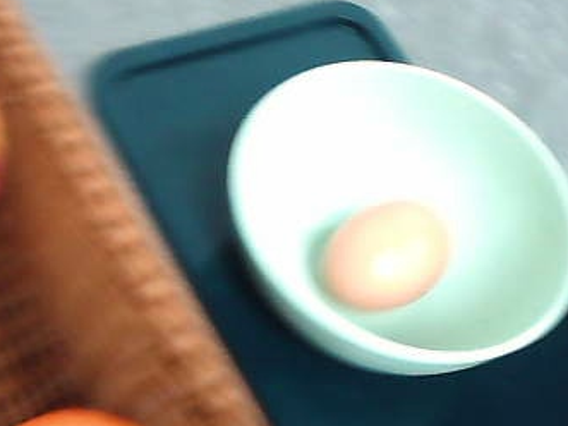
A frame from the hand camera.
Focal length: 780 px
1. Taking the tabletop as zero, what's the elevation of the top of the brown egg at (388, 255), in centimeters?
It reaches 2.9 cm.
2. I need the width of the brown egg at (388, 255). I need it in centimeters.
roughly 5.4 cm
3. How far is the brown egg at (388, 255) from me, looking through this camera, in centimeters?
Roughly 33.4 cm.
